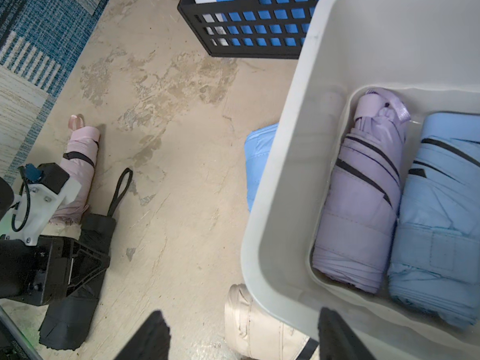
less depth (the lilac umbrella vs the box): box
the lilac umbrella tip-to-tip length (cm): 16.3
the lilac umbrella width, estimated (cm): 5.9
